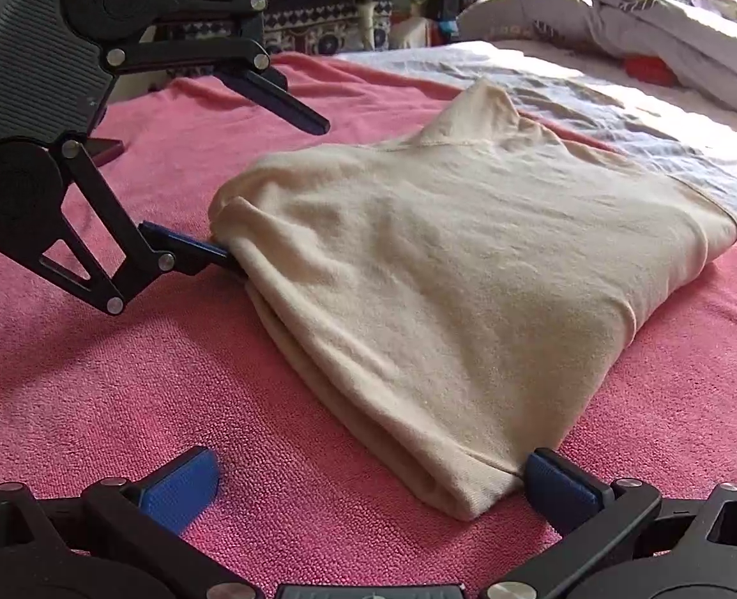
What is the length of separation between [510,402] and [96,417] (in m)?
0.148

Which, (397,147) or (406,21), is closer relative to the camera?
(397,147)

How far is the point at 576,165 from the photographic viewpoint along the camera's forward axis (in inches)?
11.12

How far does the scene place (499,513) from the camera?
126 millimetres

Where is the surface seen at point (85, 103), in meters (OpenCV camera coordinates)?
(-0.101, -0.073, 0.141)

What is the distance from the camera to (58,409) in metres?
0.152

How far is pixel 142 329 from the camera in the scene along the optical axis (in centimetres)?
18.9

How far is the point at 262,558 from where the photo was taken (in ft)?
0.377

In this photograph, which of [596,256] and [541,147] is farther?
[541,147]

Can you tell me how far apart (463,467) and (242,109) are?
0.436m

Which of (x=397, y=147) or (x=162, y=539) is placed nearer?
(x=162, y=539)

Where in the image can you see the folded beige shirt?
[465,284]

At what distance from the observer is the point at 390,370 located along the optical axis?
163mm

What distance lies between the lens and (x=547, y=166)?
276mm

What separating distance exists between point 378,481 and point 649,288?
135 mm

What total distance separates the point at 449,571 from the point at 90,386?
14.7cm

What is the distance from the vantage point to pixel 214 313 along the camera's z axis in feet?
0.649

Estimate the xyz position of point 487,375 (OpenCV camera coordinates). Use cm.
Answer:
(4.2, 2.6, 16.2)
